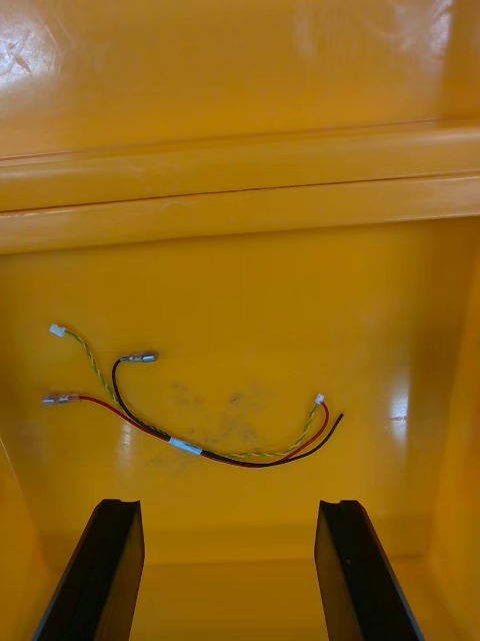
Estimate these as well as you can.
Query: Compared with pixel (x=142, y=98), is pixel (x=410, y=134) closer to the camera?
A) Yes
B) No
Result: A
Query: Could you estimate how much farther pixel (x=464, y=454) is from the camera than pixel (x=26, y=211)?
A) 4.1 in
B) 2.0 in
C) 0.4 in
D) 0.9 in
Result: A
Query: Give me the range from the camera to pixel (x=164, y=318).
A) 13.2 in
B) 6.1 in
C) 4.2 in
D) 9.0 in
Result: D
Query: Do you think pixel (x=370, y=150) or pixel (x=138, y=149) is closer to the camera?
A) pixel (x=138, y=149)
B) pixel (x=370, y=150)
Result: B
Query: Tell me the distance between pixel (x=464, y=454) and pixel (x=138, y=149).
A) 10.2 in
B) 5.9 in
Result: A
